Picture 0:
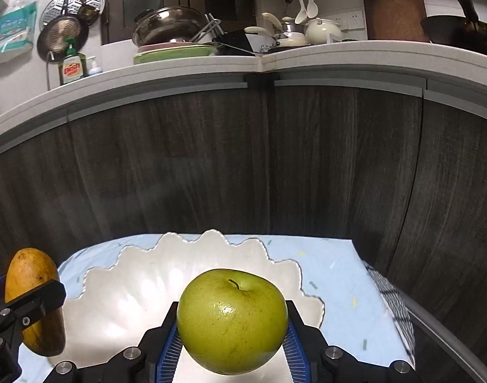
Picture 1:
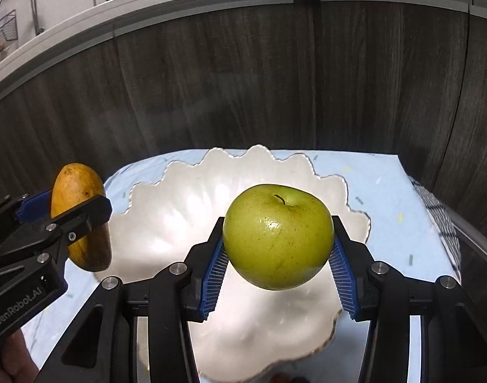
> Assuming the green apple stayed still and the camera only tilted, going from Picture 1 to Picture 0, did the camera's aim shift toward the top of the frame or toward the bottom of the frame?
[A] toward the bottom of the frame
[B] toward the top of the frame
B
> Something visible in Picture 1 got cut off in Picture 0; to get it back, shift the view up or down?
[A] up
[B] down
B
